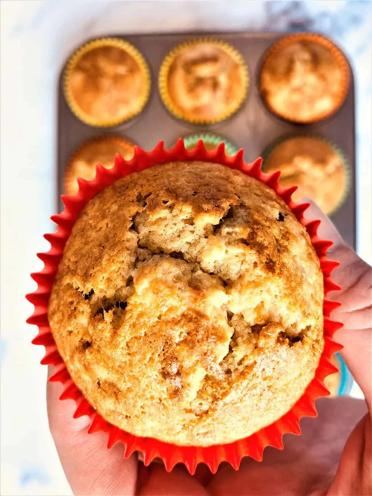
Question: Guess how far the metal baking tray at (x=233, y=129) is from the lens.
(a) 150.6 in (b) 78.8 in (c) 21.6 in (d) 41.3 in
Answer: (c)

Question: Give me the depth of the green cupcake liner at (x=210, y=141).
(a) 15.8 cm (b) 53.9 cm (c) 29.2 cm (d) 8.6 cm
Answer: (b)

